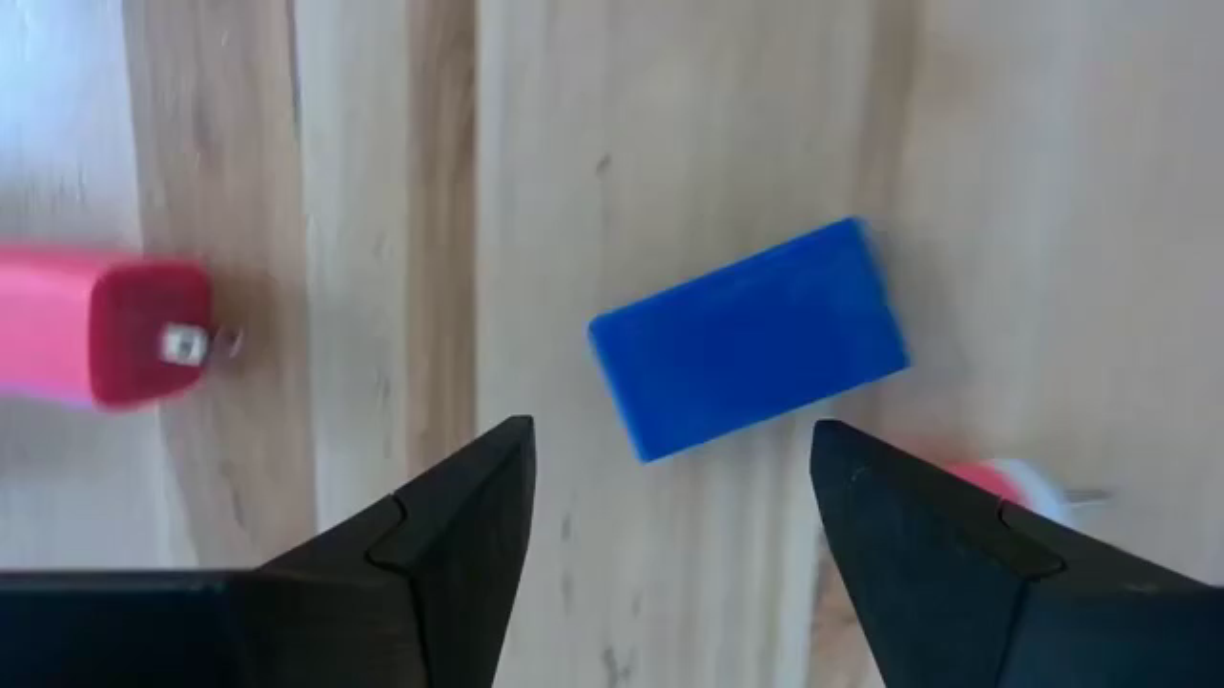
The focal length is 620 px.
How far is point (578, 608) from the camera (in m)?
0.17
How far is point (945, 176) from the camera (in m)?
0.14
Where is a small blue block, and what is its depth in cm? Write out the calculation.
Position in the image: (767, 335)
Endpoints: (612, 395), (883, 290)
Size in the image = sqrt((883 - 612)^2 + (395 - 290)^2) = 291 px
True size: about 6.2 cm
Distance from the camera = focal length * true size / size in the image = 620 * 6.2 / 291 = 13.2 cm
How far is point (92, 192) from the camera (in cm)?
15.7
